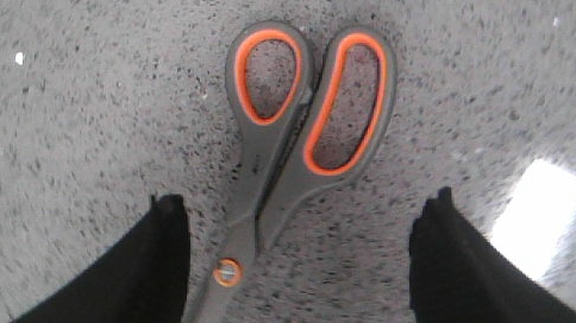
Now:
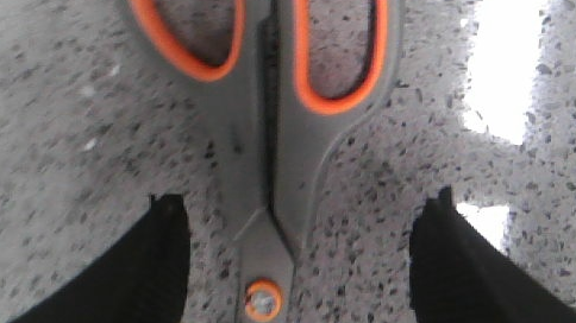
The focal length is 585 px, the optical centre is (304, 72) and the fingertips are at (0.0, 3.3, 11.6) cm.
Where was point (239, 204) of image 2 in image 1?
[239, 206]
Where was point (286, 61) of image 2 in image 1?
[304, 133]
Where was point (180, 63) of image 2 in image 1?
[244, 107]
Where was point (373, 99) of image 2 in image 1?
[343, 176]
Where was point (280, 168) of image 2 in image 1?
[273, 194]
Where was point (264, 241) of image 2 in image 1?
[243, 236]
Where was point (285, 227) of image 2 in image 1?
[260, 230]
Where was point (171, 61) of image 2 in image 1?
[239, 105]
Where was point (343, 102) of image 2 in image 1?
[326, 171]
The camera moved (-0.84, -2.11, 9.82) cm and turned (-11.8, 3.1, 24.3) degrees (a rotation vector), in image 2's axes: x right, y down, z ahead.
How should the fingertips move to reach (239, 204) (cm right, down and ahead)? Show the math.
In image 1: (239, 206)
Lens distortion: small
Corrected for the turn = (239, 206) rotated by (11.8, -3.1, -24.3) degrees = (245, 108)
Parallax in y = 108 - 204 = -96 px
Pixels from centre = 108 - 72 = 36 px
Depth = (focal length * move down - pixels from centre * move ahead) / parallax = (585 * (-2.11) - 36 * 9.82) / (-96) = (-1234.35 - 353.52) / (-96) = -1587.87 / (-96) = 16.5 cm
Right of the camera = (x - centre x) * depth / focal length = (239 - 304) * 16.5 / 585 = -1.8 cm
Down from the camera = (y - centre y) * depth / focal length = (204 - 72) * 16.5 / 585 = 3.7 cm
Offset = (right, down, depth) - fingertips = (-1.8, 3.7, 16.5) - (0.0, 3.3, 11.6) = (-1.8, 0.4, 4.9) cm
Between the fingers? no
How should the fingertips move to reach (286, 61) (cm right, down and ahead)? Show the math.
In image 1: (304, 133)
Lens distortion: small
Corrected for the turn = (304, 133) rotated by (11.8, -3.1, -24.3) degrees = (273, 17)
Parallax in y = 17 - 61 = -44 px
Pixels from centre = 17 - 72 = -55 px
Depth = (focal length * move down - pixels from centre * move ahead) / parallax = (585 * (-2.11) - (-55) * 9.82) / (-44) = (-1234.35 - (-540.1)) / (-44) = -694.25 / (-44) = 15.8 cm
Right of the camera = (x - centre x) * depth / focal length = (286 - 304) * 15.8 / 585 = -0.5 cm
Down from the camera = (y - centre y) * depth / focal length = (61 - 72) * 15.8 / 585 = -0.3 cm
Offset = (right, down, depth) - fingertips = (-0.5, -0.3, 15.8) - (0.0, 3.3, 11.6) = (-0.5, -3.6, 4.2) cm
Between the fingers? no
